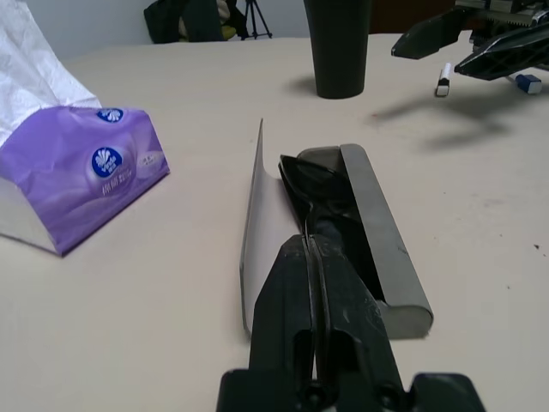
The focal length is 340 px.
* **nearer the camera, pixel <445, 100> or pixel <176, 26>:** Pixel <445, 100>.
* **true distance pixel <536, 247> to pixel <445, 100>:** 228 millimeters.
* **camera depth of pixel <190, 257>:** 219 millimeters.
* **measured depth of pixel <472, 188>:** 235 millimeters.
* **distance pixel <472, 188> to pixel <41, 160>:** 293 millimeters.
